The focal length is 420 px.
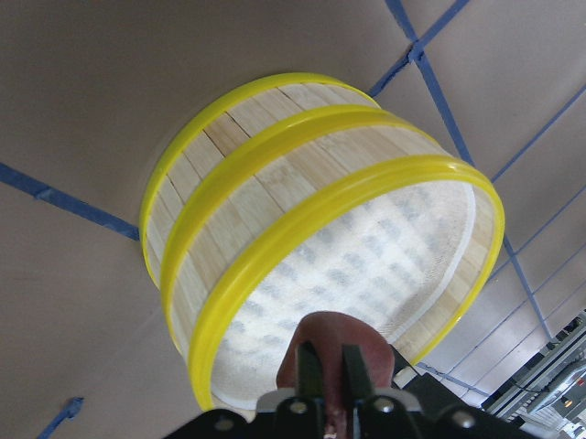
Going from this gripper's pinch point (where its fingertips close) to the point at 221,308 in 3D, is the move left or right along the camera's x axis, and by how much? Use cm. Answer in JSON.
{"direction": "left", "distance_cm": 4.7}

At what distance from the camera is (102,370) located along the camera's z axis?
359 millimetres

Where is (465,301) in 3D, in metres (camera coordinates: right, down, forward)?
(0.132, 0.062, 0.330)

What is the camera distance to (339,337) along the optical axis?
0.15 m

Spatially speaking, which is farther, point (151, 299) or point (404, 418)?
point (151, 299)

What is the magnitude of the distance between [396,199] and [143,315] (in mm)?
224

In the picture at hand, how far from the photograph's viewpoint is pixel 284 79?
0.27 metres

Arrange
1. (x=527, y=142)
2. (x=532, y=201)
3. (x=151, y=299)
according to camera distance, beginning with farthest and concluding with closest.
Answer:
(x=532, y=201)
(x=527, y=142)
(x=151, y=299)

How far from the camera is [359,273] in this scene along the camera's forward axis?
30.0 cm

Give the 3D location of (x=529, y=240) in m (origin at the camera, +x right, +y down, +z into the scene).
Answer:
(0.369, 0.031, 0.668)

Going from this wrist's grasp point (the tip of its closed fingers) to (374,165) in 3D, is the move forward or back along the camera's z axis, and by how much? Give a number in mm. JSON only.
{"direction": "forward", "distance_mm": 40}

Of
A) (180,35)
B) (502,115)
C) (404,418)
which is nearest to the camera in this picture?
(404,418)

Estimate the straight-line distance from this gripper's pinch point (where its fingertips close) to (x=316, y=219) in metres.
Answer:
0.07

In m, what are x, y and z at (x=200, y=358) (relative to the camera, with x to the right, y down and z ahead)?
(-0.047, 0.069, 0.212)

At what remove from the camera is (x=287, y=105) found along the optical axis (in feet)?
0.81

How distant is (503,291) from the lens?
74.4 cm

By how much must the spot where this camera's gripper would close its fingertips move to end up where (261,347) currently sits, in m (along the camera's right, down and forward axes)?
(-0.036, 0.029, 0.131)

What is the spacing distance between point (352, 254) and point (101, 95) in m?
0.18

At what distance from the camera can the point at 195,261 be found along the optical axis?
0.727 feet

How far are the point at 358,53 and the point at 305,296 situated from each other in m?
0.17

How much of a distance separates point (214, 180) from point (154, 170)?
6.3cm

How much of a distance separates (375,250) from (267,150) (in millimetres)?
113

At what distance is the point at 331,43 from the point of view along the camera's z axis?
283 millimetres

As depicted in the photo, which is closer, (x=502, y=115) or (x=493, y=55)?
(x=493, y=55)

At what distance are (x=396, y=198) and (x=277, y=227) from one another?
9.5 centimetres

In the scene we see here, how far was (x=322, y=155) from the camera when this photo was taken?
0.21 meters

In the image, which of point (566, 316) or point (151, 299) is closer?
point (151, 299)
